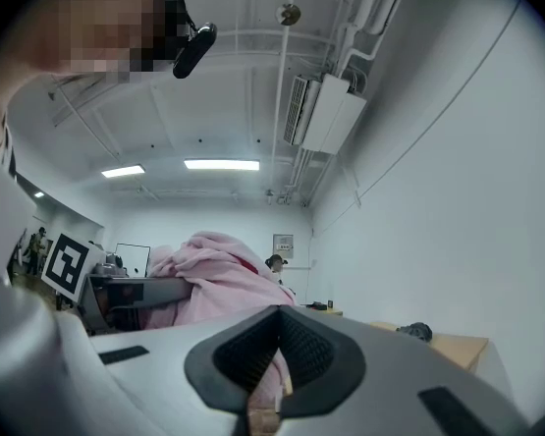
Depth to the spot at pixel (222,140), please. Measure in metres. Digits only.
2.55
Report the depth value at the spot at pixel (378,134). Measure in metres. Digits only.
1.38
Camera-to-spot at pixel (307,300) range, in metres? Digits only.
2.91
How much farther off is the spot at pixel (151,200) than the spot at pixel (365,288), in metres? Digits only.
2.11
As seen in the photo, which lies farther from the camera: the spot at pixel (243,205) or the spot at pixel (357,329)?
spot at pixel (243,205)
